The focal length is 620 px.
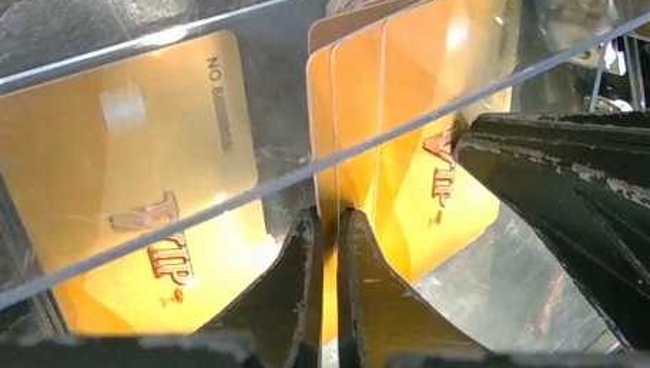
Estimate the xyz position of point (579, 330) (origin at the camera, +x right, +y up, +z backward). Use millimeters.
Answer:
(143, -82, -347)

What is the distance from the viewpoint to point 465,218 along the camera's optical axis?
0.19 meters

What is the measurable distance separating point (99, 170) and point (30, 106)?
1.9cm

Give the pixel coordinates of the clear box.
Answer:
[525, 79]

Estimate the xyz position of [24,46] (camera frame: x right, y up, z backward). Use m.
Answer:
(-0.058, 0.027, -0.119)

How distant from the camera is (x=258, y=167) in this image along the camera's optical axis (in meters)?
0.15

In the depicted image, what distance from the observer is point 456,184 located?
175 mm

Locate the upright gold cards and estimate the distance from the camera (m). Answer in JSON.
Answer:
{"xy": [422, 72], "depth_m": 0.138}

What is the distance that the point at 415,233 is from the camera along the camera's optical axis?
17.2cm

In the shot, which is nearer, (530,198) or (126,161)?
(126,161)

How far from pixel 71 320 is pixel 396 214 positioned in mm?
83

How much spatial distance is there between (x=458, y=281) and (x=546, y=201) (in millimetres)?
105

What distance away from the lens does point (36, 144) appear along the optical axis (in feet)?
0.40

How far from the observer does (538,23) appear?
0.477ft

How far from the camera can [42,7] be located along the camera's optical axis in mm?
117

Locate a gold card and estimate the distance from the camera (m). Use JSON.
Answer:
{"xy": [396, 177], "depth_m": 0.154}

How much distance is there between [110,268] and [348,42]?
76mm

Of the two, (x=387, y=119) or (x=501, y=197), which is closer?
(x=387, y=119)

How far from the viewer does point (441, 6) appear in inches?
5.60

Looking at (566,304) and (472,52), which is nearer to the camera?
(472,52)
